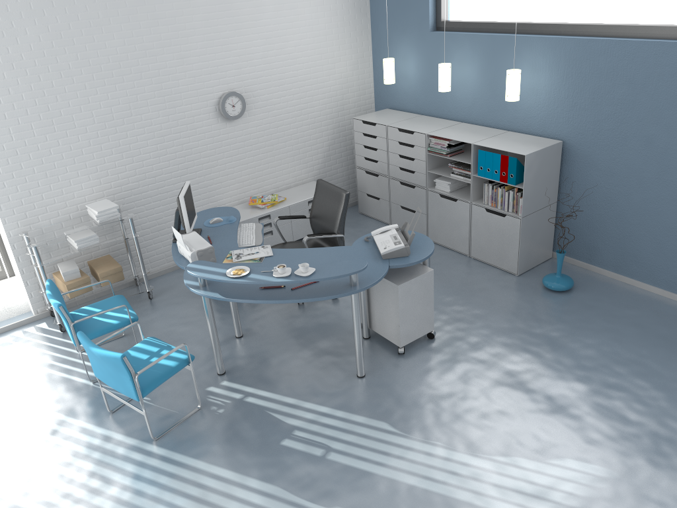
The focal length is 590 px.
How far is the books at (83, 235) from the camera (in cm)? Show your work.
Endpoints: (67, 238), (95, 233)
True size: about 25.3 cm
Size in the image = sqrt((95 - 67)^2 + (238 - 233)^2) = 28 px
Distance from the camera = focal length * true size / size in the image = 590 * 25.3 / 28 = 533.1 cm
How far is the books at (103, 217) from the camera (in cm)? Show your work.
Endpoints: (88, 214), (119, 215)
True size: about 27.3 cm
Size in the image = sqrt((119 - 88)^2 + (215 - 214)^2) = 31 px
Distance from the camera = focal length * true size / size in the image = 590 * 27.3 / 31 = 519.6 cm
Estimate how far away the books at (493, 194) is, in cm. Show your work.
Endpoints: (494, 183), (491, 206)
True size: about 21.5 cm
Size in the image = sqrt((494 - 491)^2 + (206 - 183)^2) = 23 px
Distance from the camera = focal length * true size / size in the image = 590 * 21.5 / 23 = 551.5 cm
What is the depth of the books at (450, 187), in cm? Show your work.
Endpoints: (435, 185), (466, 185)
True size: about 31.6 cm
Size in the image = 466 - 435 = 31 px
Distance from the camera = focal length * true size / size in the image = 590 * 31.6 / 31 = 601.4 cm
